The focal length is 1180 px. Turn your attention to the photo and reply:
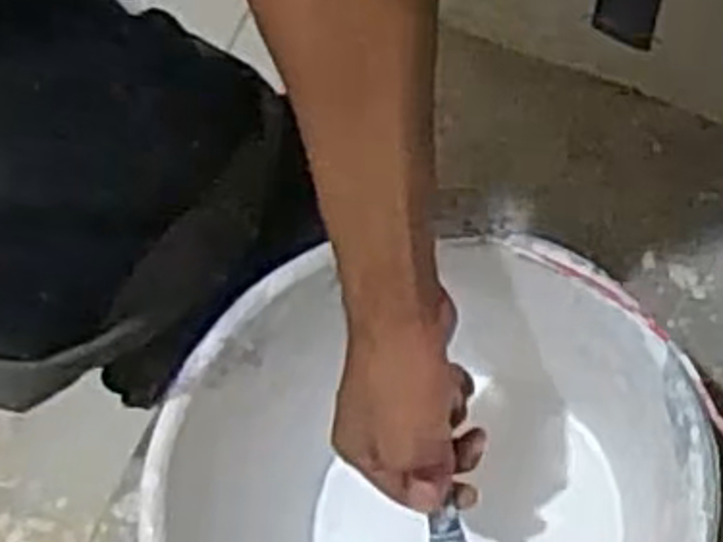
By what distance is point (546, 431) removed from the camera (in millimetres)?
765

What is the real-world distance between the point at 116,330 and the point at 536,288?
0.781 feet

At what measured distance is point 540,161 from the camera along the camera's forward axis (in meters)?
0.872

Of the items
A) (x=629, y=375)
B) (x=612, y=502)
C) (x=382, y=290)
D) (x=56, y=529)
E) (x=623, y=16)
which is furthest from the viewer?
(x=56, y=529)

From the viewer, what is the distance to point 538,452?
76.1 centimetres

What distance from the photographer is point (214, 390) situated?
655mm

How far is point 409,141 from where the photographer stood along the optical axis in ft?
1.718

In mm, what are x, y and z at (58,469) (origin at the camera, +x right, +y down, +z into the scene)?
(-319, 217, 1381)

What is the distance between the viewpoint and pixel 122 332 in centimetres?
71.0

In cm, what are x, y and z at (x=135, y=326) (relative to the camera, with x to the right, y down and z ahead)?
(-12.4, 3.2, 71.5)

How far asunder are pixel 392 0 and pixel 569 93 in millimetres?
421

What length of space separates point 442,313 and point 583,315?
0.315ft

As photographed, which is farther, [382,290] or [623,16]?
[382,290]

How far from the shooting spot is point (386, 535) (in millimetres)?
790

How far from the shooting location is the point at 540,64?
2.914 ft

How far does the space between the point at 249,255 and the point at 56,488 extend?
71.7 cm

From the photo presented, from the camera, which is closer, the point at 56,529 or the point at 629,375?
the point at 629,375

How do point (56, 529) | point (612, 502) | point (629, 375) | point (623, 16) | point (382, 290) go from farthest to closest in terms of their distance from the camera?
point (56, 529) > point (612, 502) > point (629, 375) > point (382, 290) > point (623, 16)

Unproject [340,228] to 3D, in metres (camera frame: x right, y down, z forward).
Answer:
(-0.008, -0.019, 0.542)

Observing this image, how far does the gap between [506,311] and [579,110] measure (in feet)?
0.613

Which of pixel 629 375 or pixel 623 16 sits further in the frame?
pixel 629 375

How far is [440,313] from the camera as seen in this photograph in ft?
1.916

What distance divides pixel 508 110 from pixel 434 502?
13.89 inches
